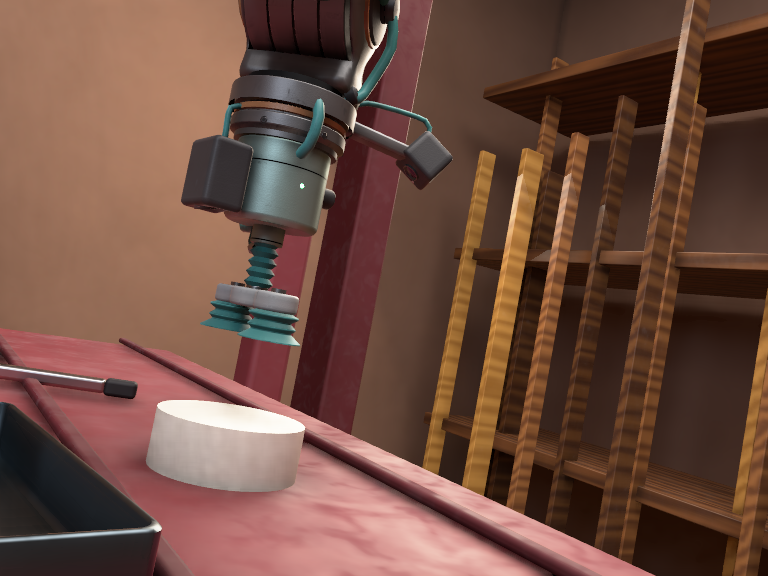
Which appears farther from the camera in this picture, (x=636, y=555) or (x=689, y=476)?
(x=636, y=555)

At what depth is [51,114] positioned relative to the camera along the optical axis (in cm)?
196.1

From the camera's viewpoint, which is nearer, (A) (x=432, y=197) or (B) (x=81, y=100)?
(B) (x=81, y=100)

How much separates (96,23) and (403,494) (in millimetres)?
2048

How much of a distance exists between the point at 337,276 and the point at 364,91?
91.2cm

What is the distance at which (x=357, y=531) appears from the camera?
11.57 inches

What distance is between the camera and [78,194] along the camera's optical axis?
2013mm

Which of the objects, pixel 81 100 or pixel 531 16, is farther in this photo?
pixel 531 16

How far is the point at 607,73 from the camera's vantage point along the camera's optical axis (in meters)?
2.11

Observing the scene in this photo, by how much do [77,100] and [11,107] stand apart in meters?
0.17

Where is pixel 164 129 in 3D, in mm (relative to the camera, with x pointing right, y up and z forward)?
(-683, 493, 2139)

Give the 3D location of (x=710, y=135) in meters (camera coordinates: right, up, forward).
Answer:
(1.127, 0.526, 2.374)

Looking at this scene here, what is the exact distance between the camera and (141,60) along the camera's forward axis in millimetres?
2089

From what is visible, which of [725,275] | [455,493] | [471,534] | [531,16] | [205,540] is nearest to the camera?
[205,540]

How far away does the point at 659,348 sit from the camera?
1.74 metres

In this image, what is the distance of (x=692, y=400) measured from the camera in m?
2.25

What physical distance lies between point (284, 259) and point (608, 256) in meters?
1.22

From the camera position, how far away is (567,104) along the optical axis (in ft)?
7.96

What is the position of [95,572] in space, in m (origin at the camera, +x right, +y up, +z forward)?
(-0.070, -0.069, 0.168)

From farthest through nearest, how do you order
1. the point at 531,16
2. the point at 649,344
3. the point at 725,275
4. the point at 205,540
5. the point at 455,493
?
the point at 531,16, the point at 725,275, the point at 649,344, the point at 455,493, the point at 205,540

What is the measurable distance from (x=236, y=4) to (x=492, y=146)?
118.8cm

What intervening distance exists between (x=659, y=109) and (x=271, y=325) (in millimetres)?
2284

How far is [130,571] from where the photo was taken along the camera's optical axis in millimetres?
174
